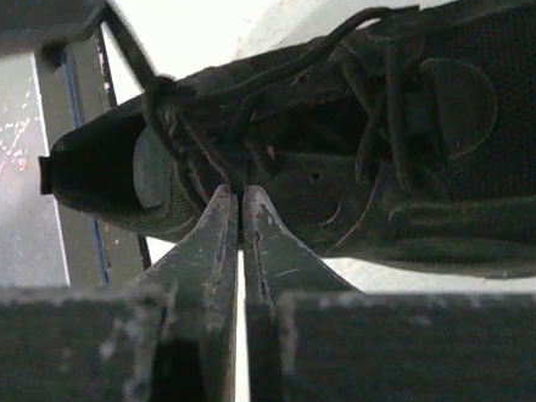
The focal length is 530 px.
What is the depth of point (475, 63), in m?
0.152
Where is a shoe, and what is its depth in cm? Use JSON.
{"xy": [513, 135], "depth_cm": 14.6}
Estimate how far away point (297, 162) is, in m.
0.178
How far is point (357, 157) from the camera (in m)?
0.167
